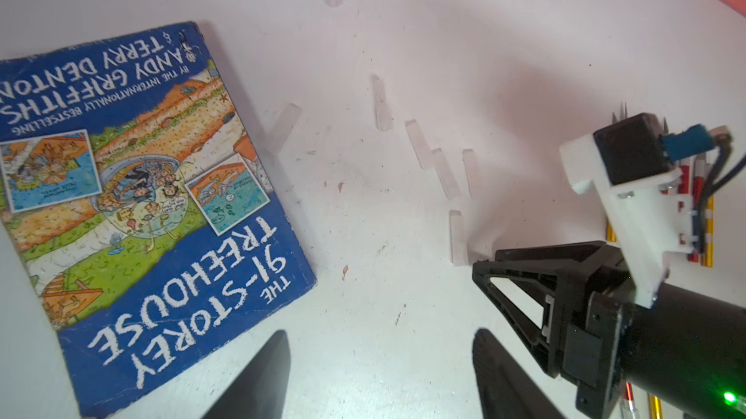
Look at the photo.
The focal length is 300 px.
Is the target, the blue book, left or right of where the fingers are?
The lateral correction needed for the blue book is to the left.
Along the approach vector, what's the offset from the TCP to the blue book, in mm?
Projected onto the approach axis, the distance from the fingertips to the blue book comes to 90 mm.
